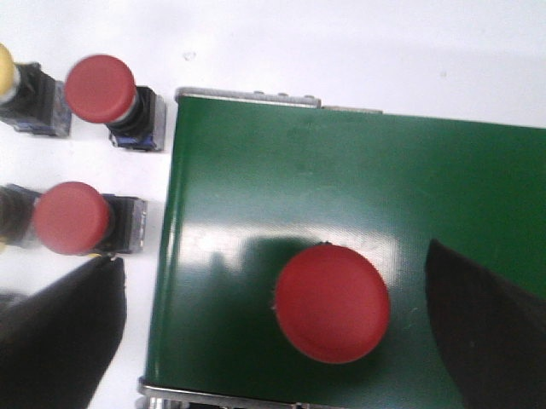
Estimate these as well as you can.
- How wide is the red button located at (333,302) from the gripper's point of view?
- I'd put it at 3.6 centimetres.
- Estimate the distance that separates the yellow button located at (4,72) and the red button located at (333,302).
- It comes to 21.6 centimetres.
